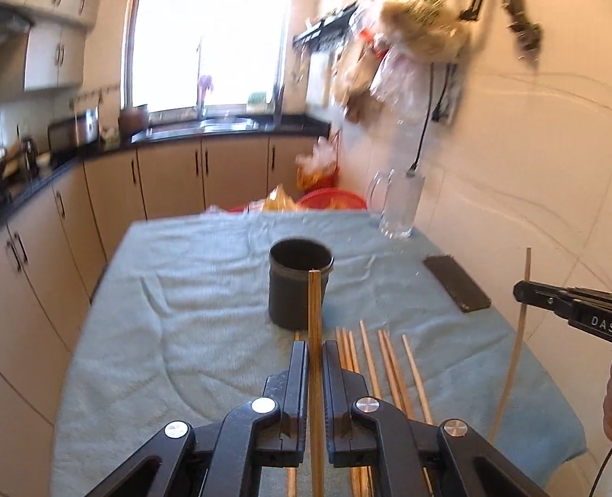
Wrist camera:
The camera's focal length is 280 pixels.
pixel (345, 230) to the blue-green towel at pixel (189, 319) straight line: 399 mm
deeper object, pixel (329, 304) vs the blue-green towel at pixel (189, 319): Pixel (329, 304)
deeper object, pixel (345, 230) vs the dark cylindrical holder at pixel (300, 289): Pixel (345, 230)
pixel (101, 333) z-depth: 312 mm
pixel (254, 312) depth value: 390 mm
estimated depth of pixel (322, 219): 673 mm
